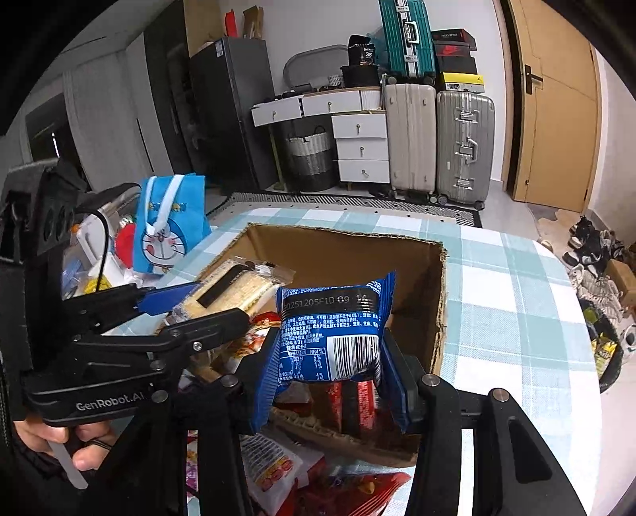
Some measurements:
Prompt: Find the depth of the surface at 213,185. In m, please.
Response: The depth of the surface at 213,185 is 2.34 m.

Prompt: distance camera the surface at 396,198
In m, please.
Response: The surface at 396,198 is at a depth of 1.71 m.

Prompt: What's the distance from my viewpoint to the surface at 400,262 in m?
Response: In this image, the depth of the surface at 400,262 is roughly 0.22 m.

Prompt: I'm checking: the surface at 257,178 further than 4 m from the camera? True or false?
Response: false

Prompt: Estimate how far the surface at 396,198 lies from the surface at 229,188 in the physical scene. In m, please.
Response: The real-world distance between the surface at 229,188 and the surface at 396,198 is approximately 1.62 m.

